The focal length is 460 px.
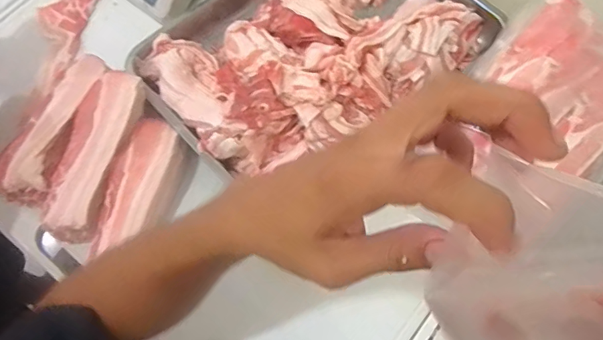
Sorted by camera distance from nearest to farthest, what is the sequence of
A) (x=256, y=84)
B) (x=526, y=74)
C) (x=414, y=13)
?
(x=526, y=74), (x=256, y=84), (x=414, y=13)

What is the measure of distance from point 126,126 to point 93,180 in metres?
0.076

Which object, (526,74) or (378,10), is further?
(378,10)

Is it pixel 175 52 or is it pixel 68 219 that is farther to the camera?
pixel 175 52

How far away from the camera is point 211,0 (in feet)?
2.230

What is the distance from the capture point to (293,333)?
0.534m

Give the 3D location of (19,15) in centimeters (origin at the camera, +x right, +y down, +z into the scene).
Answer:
(-45.3, -24.7, 73.1)

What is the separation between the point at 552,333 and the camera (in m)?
0.224

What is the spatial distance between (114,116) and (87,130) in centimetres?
3.9

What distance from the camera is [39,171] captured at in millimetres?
547

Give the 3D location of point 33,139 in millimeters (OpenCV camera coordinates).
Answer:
(-329, -37, 556)

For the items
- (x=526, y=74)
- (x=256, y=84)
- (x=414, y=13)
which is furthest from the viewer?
(x=414, y=13)

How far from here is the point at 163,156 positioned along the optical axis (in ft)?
1.873

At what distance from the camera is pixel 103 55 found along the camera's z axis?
0.704 m

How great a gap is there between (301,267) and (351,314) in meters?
0.338

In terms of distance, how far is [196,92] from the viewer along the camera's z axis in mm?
618

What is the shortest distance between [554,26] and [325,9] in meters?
0.278

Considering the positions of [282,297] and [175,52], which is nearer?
[282,297]

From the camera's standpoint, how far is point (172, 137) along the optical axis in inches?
22.83

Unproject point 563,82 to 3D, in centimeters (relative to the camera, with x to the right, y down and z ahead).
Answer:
(28.3, -9.5, 50.7)

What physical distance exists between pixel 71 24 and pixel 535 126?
724 mm

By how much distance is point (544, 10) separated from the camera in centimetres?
54.2

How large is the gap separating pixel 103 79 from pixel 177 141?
12.0cm
